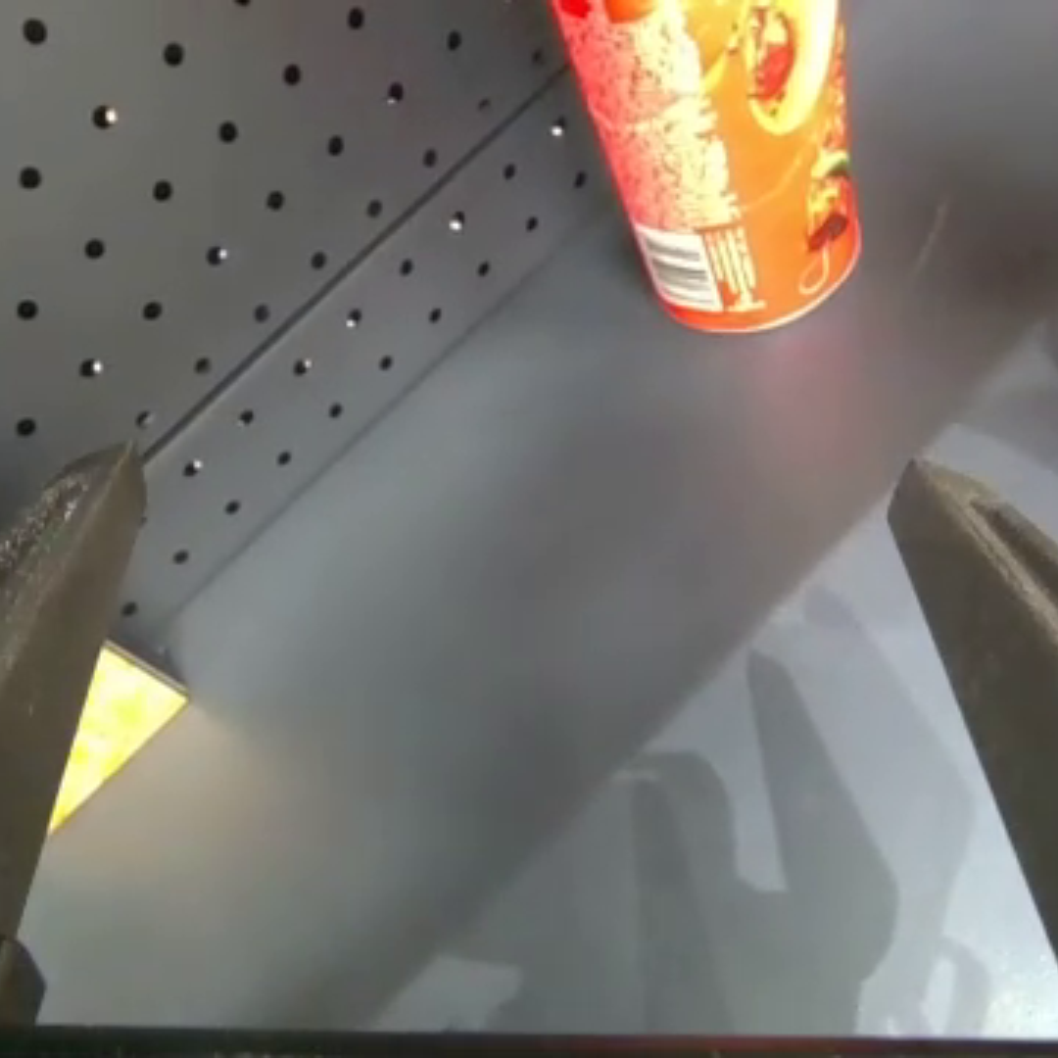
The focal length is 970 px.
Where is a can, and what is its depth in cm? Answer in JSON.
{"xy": [712, 74], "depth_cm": 23.2}
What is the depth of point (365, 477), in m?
0.338
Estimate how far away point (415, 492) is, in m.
0.324
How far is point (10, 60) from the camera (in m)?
0.229
